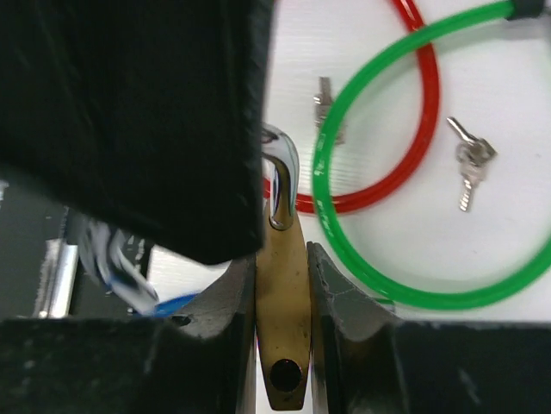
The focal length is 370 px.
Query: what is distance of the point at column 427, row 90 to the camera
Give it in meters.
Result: about 0.262 meters
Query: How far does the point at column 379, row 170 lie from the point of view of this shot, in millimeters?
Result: about 265 millimeters
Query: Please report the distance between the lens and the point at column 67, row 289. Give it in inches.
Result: about 10.7 inches
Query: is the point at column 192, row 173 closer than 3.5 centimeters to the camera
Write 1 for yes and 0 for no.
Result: 0
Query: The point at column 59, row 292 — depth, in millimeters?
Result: about 271 millimeters
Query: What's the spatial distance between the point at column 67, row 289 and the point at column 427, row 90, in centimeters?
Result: about 29.5 centimeters
